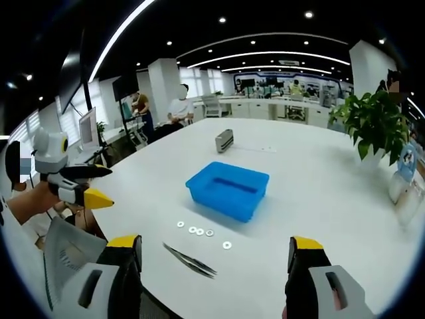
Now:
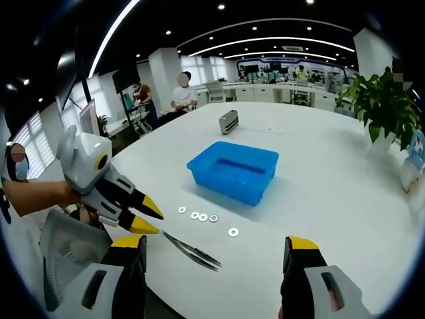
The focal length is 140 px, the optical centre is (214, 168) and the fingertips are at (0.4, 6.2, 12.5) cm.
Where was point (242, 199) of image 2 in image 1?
[235, 216]
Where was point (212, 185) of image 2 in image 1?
[208, 203]
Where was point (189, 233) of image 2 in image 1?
[187, 245]
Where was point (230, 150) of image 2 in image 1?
[225, 170]
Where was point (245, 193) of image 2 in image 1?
[237, 211]
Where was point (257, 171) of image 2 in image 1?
[249, 191]
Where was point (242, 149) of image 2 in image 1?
[236, 170]
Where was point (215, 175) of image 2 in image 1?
[211, 194]
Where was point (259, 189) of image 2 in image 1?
[251, 208]
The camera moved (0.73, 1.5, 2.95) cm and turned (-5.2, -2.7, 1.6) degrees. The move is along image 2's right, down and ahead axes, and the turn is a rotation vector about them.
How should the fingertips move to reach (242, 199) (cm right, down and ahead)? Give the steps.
Match in image 1: (235, 216)
Lens distortion: small
Without the rotation = (235, 216) rotated by (5.2, 2.7, -1.6) degrees = (242, 202)
Parallax in y = 202 - 199 = 3 px, too small to triangulate
Estimated depth ≈ 24.8 cm
Right of the camera = (x - centre x) · depth / focal length = (242 - 214) · 24.8 / 140 = 5.0 cm
Down from the camera = (y - centre y) · depth / focal length = (199 - 168) · 24.8 / 140 = 5.5 cm
Offset = (right, down, depth) - fingertips = (5.0, 5.5, 24.8) - (0.4, 6.2, 12.5) = (4.6, -0.7, 12.3) cm
Between the fingers? no
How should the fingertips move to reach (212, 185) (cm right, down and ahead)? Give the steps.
Match in image 1: (208, 203)
Lens distortion: small
Without the rotation = (208, 203) rotated by (5.2, 2.7, -1.6) degrees = (215, 190)
Parallax in y = 190 - 185 = 5 px, too small to triangulate
Estimated depth ≈ 28.4 cm
Right of the camera = (x - centre x) · depth / focal length = (212 - 214) · 28.4 / 140 = -0.4 cm
Down from the camera = (y - centre y) · depth / focal length = (185 - 168) · 28.4 / 140 = 3.4 cm
Offset = (right, down, depth) - fingertips = (-0.4, 3.4, 28.4) - (0.4, 6.2, 12.5) = (-0.8, -2.8, 15.9) cm
Between the fingers? no
